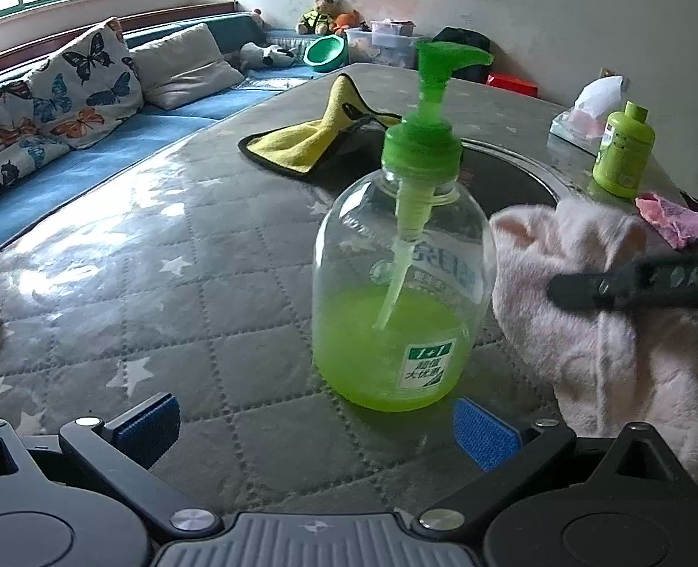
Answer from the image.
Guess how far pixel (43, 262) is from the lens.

Approximately 28.5 cm.

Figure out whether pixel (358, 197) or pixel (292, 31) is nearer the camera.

That's pixel (358, 197).

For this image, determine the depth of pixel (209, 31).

It's about 192.9 cm away.

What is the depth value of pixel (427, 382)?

19.0 cm, roughly.

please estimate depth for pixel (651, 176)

About 56.6 cm from the camera.

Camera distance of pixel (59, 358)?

It's about 21.4 cm away.

